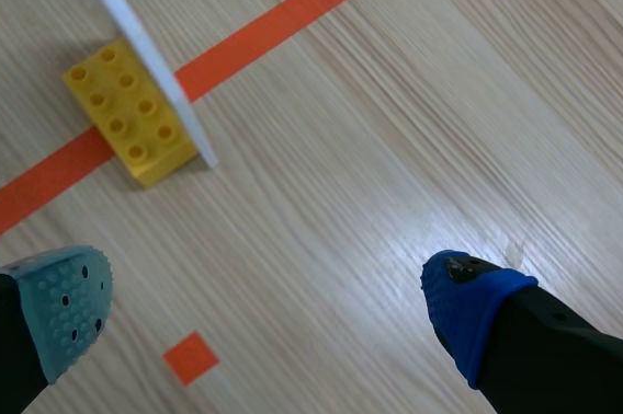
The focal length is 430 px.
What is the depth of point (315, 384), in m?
0.214
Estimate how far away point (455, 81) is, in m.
0.254
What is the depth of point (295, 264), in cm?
22.4
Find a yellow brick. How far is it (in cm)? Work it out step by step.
Location: (116, 91)
Edge pixels: (91, 56), (172, 171)
Span in the image = sqrt((172 - 91)**2 + (171 - 56)**2) = 141 px
True span ~ 6.6 cm
Depth = focal length * true span / span in the image = 430 * 6.6 / 141 = 20.1 cm
